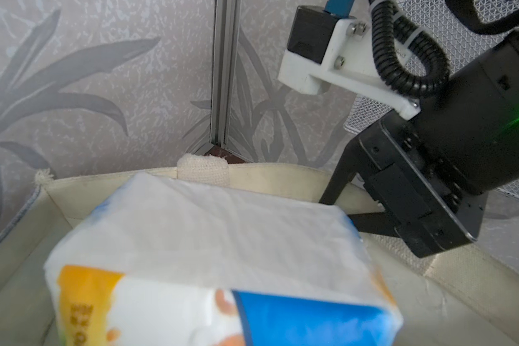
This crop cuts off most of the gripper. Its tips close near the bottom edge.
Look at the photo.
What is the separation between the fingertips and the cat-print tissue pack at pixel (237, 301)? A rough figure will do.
2 inches
